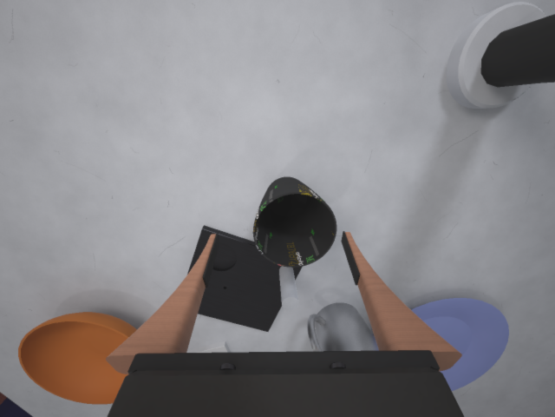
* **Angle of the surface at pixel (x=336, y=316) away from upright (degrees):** 7
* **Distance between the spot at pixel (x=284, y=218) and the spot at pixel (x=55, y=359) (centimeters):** 40.6
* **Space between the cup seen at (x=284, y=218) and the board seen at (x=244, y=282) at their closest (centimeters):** 4.6
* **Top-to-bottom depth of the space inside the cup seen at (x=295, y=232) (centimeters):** 9.0
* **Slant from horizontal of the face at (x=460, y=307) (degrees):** 13
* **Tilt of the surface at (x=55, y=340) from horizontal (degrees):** 37
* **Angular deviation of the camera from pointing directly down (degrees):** 22
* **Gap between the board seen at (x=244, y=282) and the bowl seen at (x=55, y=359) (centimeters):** 5.8
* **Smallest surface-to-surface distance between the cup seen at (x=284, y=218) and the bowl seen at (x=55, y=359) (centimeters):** 23.9
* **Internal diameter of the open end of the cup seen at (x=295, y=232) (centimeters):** 7.1
